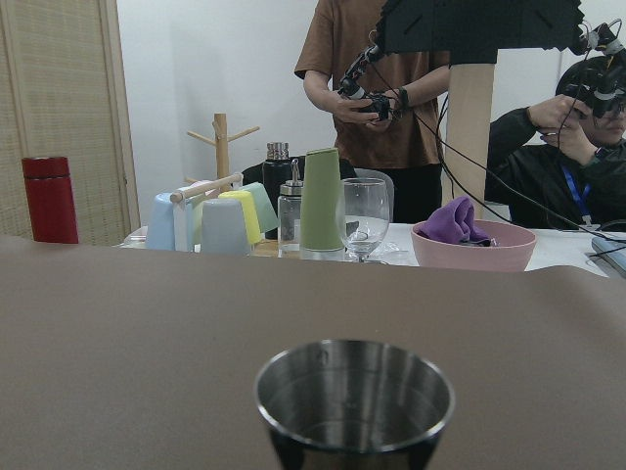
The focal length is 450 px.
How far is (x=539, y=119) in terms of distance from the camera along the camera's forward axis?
3.954 feet

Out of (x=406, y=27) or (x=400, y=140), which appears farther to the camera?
(x=400, y=140)

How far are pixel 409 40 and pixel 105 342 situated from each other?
0.951 metres

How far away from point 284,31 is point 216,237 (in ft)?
6.649

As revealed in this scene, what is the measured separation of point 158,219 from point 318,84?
0.945 meters

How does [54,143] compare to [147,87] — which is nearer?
[54,143]

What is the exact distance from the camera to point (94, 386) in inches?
12.29

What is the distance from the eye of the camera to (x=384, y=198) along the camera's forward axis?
24.36 inches

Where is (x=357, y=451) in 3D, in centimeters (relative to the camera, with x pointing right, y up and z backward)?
(0.9, -4.6, -9.8)

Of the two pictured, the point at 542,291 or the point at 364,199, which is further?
the point at 364,199

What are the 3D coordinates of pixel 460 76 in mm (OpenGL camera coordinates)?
(337, 369, -1044)

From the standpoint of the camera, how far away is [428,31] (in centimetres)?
103.4

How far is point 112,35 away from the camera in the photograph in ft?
5.874

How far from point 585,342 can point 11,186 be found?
1529mm

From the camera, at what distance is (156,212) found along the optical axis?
696 millimetres

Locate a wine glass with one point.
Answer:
(365, 216)

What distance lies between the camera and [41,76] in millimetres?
1467

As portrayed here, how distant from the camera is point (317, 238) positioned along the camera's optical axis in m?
0.685
